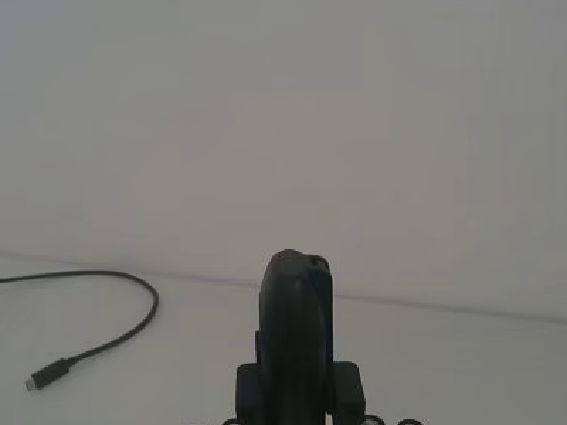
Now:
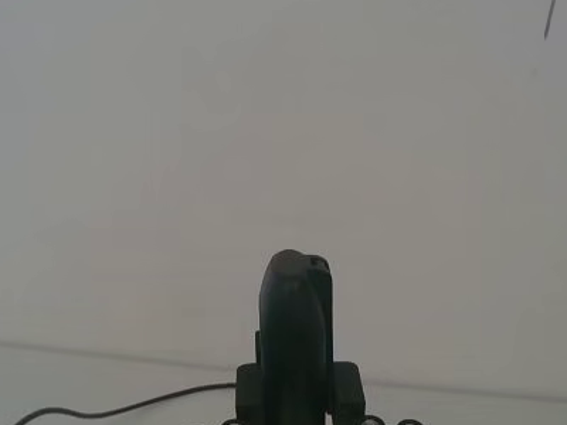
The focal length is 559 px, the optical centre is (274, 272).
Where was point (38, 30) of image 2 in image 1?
out of view
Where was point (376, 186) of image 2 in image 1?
[253, 77]
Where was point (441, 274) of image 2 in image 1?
[311, 172]
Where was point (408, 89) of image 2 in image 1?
out of view
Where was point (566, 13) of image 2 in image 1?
out of view
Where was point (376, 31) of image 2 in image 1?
out of view
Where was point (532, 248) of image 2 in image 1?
[395, 151]
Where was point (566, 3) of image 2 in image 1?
out of view
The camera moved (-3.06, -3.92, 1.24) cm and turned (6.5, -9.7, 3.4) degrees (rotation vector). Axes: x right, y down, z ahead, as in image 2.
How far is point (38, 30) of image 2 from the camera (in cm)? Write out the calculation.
Match in image 1: out of view, so can't triangulate
Depth by eye ≈ 52.1 cm
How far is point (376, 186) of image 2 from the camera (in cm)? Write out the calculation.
Match in image 1: (253, 77)
Lens distortion: small
With the camera's turn undone = (253, 77) rotated by (-6.5, 9.7, -3.4) degrees = (338, 144)
Parallax in y = 144 - 186 = -42 px
Pixels from centre = 144 - 272 = -128 px
Depth = (focal length * move down - pixels from centre * move ahead) / parallax = (559 * (-3.92) - (-128) * 1.24) / (-42) = (-2191.28 - (-158.72)) / (-42) = -2032.56 / (-42) = 48.4 cm
